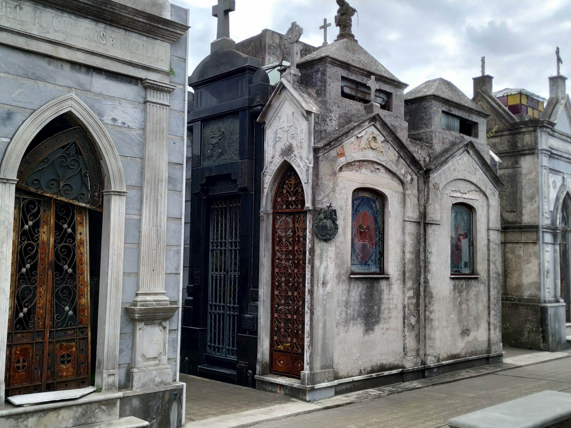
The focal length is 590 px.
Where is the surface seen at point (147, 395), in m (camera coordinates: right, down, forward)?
(-1.59, 2.10, 6.79)

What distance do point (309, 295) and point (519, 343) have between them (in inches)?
337

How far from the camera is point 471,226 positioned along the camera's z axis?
1244 centimetres

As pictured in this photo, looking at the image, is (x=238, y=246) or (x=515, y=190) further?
(x=515, y=190)

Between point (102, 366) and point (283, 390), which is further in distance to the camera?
point (283, 390)

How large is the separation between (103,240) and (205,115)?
15.0 ft

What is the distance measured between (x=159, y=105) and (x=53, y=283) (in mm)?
2418

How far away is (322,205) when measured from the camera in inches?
354

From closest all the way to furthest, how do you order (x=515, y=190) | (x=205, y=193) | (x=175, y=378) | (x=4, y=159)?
(x=4, y=159) → (x=175, y=378) → (x=205, y=193) → (x=515, y=190)

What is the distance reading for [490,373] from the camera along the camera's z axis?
11.6 meters

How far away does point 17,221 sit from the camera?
6.14m

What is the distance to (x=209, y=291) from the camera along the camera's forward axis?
1065 centimetres

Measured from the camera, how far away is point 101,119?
6.66m

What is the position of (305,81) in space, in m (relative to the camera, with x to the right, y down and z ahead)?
(0.33, -2.20, 9.83)

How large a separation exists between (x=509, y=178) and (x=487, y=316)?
4.70m

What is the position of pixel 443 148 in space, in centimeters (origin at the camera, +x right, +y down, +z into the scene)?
(308, -127, 1171)

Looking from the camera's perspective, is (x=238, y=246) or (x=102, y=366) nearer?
(x=102, y=366)

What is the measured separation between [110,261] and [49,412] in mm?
1687

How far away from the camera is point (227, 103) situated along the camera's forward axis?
10.4 meters

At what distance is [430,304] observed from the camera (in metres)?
10.9

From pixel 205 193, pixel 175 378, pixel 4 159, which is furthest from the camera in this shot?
pixel 205 193

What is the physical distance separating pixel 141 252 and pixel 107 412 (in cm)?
179

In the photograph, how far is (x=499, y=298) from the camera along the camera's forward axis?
12.5 metres
